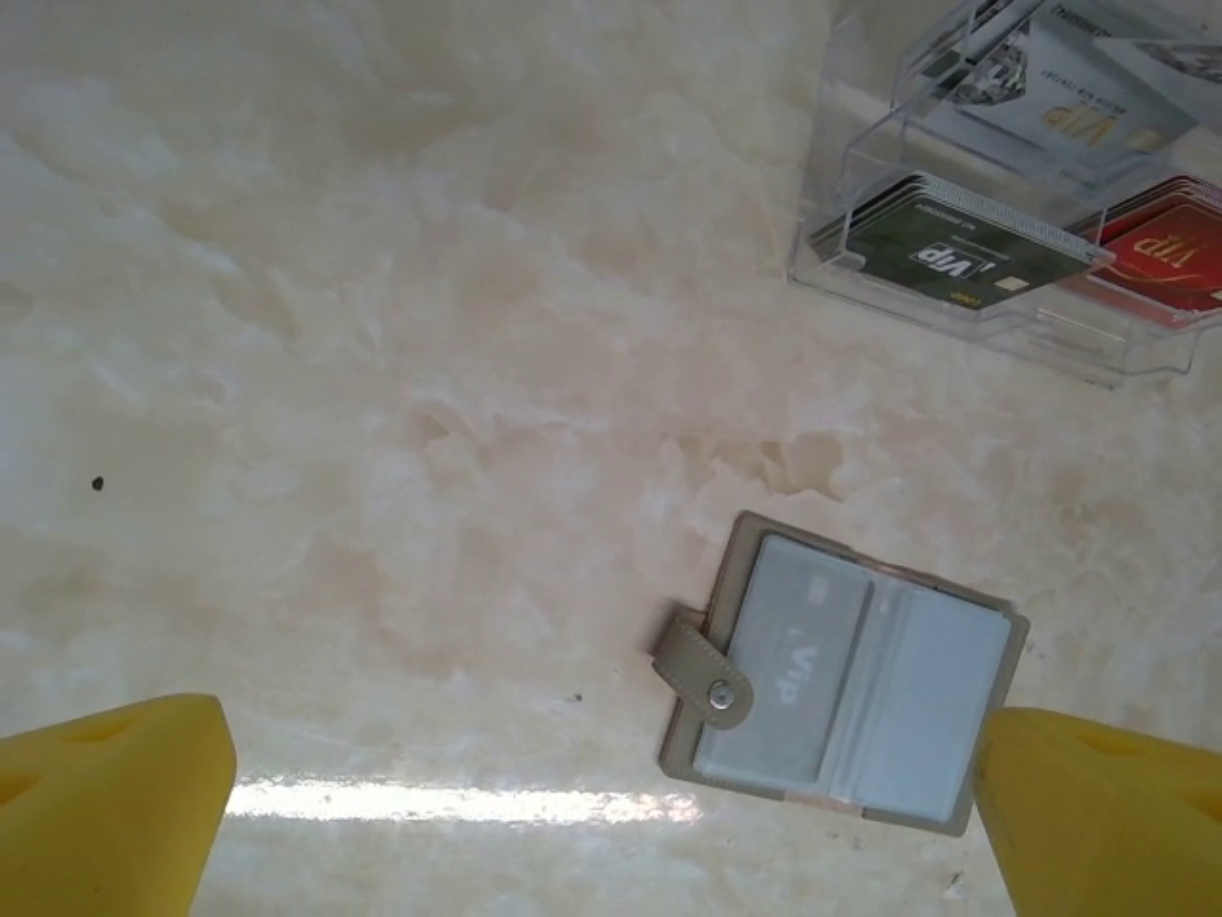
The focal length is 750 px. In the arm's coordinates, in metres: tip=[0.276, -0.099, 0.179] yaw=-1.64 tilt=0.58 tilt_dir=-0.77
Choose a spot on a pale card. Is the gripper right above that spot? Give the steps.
Pale card: pixel (812, 646)
Going straight down, the gripper lands at: (407, 557)
Error right in the image ~ 0.155 m
Error up in the image ~ -0.042 m
Image right, in the arm's axes = (cos(yaw), sin(yaw)) = (cos(-1.64), sin(-1.64)) = (-0.069, -0.998)
Image up, in the arm's axes = (-sin(yaw), cos(yaw)) = (0.998, -0.069)
Move = error right * image right + error up * image up = 0.155 * (-0.069, -0.998) + (-0.042) * (0.998, -0.069) = (-0.053, -0.152) m
Target = tip + move = (0.276, -0.099) + (-0.053, -0.152) = (0.223, -0.251) m
Length of the move = sqrt((-0.053)**2 + (-0.152)**2) = 0.161 m
Lined up (within 0.02 m)? 0.161 >= 0.02, so no
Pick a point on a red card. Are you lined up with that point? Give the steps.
Red card: pixel (1167, 249)
Going straight down, the gripper lands at: (407, 557)
Error right in the image ~ 0.279 m
Error up in the image ~ 0.115 m
Image right, in the arm's axes = (cos(yaw), sin(yaw)) = (cos(-1.64), sin(-1.64)) = (-0.069, -0.998)
Image up, in the arm's axes = (-sin(yaw), cos(yaw)) = (0.998, -0.069)
Move = error right * image right + error up * image up = 0.279 * (-0.069, -0.998) + 0.115 * (0.998, -0.069) = (0.096, -0.286) m
Target = tip + move = (0.276, -0.099) + (0.096, -0.286) = (0.372, -0.385) m
Length of the move = sqrt(0.096**2 + (-0.286)**2) = 0.302 m
Lined up (within 0.02 m)? 0.302 >= 0.02, so no
